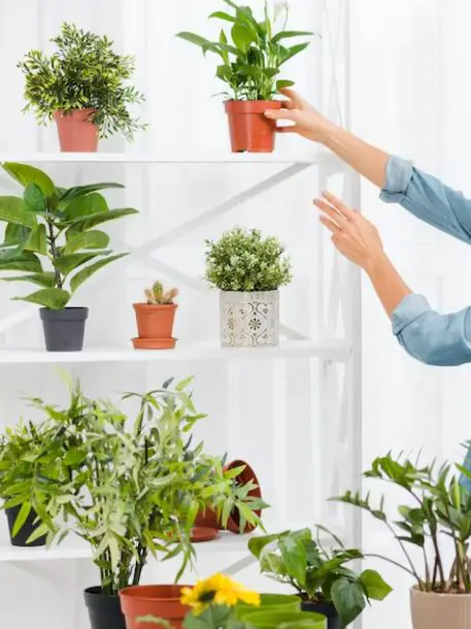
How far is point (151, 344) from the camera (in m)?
5.064
